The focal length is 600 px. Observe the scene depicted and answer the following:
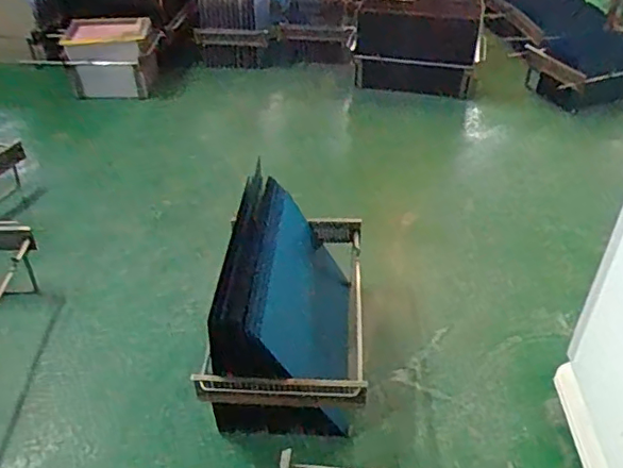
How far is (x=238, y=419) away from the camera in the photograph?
1.62 m

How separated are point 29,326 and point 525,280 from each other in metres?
1.64

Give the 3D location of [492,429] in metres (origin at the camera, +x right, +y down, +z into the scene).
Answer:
(0.496, 0.534, 1.653)

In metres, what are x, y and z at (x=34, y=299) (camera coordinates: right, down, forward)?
(-0.916, 0.216, 1.999)

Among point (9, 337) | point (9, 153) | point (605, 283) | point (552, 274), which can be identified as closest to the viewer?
point (605, 283)

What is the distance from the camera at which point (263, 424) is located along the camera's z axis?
1620mm

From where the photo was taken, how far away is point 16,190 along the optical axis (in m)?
2.46

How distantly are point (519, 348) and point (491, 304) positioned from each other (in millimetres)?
187

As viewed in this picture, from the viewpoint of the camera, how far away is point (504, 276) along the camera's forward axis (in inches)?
82.35

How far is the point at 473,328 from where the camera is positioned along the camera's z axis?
75.38 inches

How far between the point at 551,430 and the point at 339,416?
570mm

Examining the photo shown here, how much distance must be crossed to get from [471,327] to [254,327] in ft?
2.61

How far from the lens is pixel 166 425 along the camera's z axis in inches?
63.65

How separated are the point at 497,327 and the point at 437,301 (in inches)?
8.17

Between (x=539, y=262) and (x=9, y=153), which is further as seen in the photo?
(x=9, y=153)

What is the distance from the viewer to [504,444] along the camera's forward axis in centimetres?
161.2

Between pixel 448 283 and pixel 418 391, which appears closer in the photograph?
pixel 418 391

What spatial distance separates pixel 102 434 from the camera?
1.60m

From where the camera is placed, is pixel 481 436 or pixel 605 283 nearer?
pixel 605 283

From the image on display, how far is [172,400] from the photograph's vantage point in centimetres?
166.6

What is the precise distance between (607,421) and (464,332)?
0.51 m

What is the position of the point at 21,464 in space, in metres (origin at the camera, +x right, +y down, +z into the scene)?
(-0.732, 0.582, 1.528)

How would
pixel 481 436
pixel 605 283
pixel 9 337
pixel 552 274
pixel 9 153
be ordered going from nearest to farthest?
pixel 605 283, pixel 481 436, pixel 9 337, pixel 552 274, pixel 9 153
